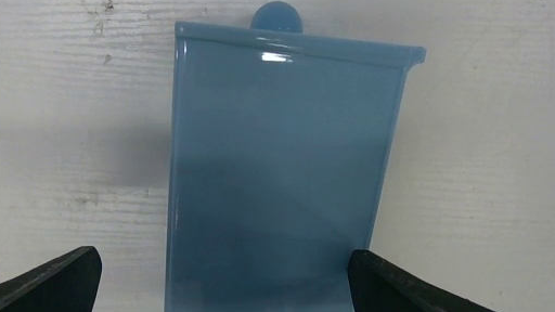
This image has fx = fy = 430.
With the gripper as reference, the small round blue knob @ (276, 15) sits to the right.
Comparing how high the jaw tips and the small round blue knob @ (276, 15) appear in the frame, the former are lower.
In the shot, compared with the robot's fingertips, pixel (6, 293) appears lower.
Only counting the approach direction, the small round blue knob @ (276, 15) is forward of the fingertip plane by 9.9 centimeters.
